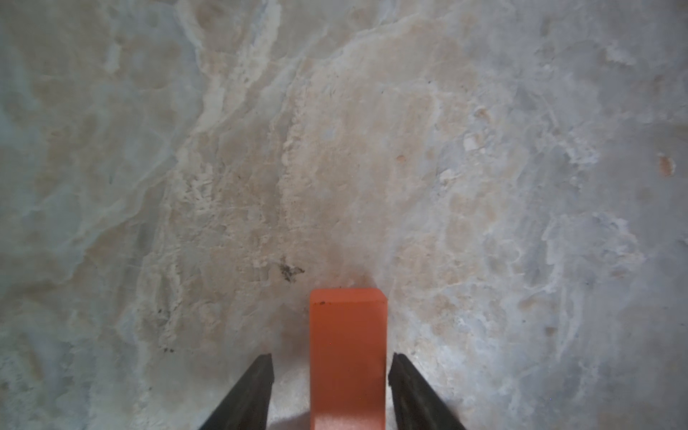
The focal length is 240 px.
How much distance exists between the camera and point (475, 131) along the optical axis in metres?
0.10

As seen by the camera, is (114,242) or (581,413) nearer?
(114,242)

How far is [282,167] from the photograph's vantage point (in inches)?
3.80

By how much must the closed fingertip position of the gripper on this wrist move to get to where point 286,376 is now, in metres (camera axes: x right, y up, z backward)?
(-0.020, -0.008, -0.009)

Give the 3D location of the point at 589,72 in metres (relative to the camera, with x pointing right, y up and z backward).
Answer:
(0.107, 0.061, -0.102)

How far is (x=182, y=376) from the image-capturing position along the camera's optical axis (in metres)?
0.10

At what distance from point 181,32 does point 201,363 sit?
0.12m

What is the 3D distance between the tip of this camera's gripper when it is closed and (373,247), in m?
0.05

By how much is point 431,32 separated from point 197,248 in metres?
0.12

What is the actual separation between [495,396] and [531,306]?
41 mm

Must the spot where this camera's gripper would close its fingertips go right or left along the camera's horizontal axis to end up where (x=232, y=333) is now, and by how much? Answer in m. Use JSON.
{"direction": "left", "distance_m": 0.041}

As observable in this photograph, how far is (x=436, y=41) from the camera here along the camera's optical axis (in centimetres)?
9.7

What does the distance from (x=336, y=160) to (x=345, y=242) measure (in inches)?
1.24

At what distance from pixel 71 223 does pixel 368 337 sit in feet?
0.39

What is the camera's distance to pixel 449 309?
0.11 meters

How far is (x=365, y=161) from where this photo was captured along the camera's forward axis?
3.89 inches

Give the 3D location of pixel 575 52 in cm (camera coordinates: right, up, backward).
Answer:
(10.1, 6.8, -10.1)

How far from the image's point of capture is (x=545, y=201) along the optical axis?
10.5 centimetres

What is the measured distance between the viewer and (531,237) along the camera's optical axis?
106 mm

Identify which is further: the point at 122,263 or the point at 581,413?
the point at 581,413

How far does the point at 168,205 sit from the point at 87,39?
62 millimetres

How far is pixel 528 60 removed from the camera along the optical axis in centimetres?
10.0

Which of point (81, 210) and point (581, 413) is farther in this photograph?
point (581, 413)

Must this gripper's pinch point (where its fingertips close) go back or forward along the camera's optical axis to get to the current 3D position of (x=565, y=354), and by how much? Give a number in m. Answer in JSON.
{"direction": "forward", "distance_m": 0.018}

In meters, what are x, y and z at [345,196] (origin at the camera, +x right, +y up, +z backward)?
(0.005, 0.012, -0.099)
